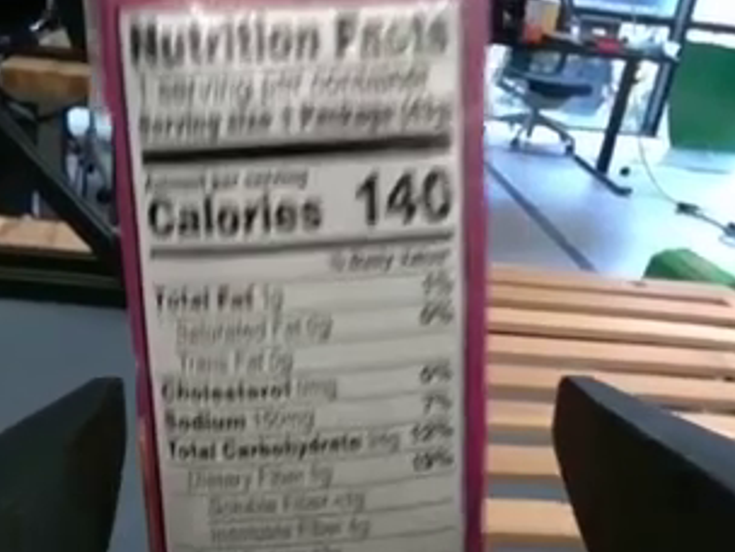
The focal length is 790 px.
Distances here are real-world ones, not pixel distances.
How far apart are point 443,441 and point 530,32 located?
439.2 cm

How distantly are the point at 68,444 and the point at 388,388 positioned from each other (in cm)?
3.6

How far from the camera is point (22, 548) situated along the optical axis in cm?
6.9

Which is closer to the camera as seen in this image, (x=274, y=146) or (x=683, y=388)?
(x=274, y=146)

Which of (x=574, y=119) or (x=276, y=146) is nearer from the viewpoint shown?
(x=276, y=146)

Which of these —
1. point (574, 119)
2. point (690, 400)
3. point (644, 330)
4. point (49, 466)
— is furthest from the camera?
point (574, 119)

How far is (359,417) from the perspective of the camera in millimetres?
91

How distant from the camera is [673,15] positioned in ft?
15.79

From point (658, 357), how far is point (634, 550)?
0.893 feet

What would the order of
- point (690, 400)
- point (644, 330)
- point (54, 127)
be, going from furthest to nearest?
point (54, 127) > point (644, 330) > point (690, 400)

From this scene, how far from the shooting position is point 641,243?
361.5 cm

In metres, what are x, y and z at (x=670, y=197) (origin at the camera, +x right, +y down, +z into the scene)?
(1.578, -0.413, 4.321)

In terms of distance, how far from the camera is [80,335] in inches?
24.11

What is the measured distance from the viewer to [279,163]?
8.3 centimetres

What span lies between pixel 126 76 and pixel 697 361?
32.4 cm

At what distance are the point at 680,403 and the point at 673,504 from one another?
0.25m

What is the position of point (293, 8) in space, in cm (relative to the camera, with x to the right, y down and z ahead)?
(-0.8, -2.7, 7.9)

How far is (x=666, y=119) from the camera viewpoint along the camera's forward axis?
16.062ft

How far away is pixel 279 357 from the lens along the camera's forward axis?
88 mm

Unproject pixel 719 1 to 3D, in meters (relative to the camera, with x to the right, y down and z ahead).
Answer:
(2.028, -1.598, 4.808)

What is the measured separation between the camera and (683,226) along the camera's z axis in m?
3.95

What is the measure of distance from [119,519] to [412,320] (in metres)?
0.40

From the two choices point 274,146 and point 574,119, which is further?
point 574,119
